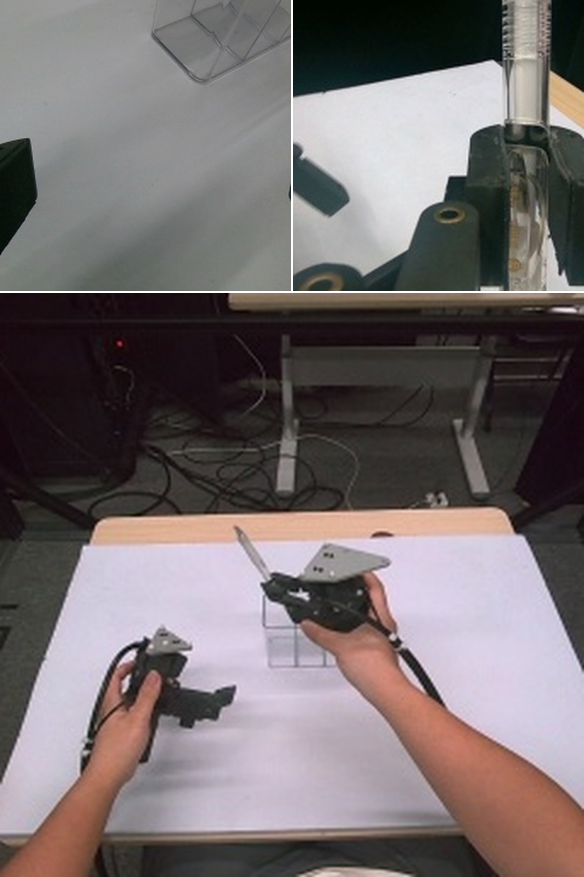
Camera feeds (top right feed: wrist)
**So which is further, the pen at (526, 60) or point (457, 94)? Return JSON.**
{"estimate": "point (457, 94)"}

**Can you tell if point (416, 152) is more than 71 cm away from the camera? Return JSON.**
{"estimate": false}

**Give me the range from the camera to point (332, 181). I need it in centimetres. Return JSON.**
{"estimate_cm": 25.3}

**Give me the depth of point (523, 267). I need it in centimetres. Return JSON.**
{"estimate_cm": 8.0}

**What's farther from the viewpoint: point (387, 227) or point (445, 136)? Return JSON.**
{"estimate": "point (445, 136)"}

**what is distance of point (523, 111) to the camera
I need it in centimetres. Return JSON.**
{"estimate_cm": 7.8}

